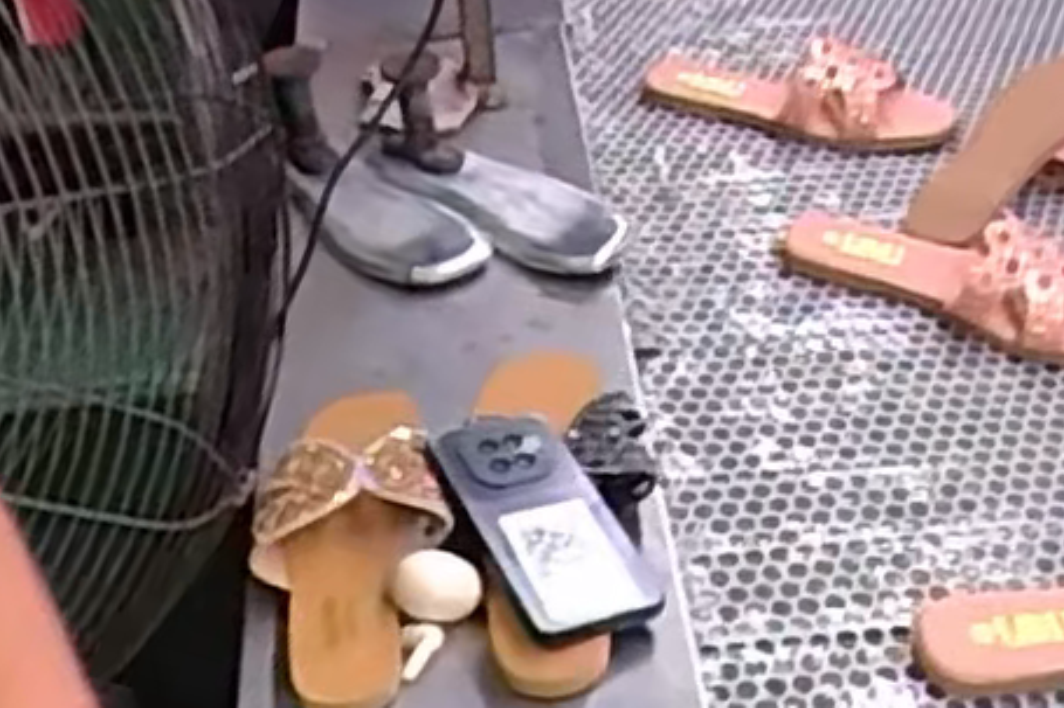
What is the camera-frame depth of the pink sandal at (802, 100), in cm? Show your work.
Edges: (666, 53), (955, 124)
True size across the line of sight: about 24.5 cm
Apparent size = sqrt((955 - 666)^2 + (124 - 53)^2) = 298 px
Focal length: about 1550 px
Distance = focal length * true size / apparent size = 1550 * 24.5 / 298 = 127.4 cm
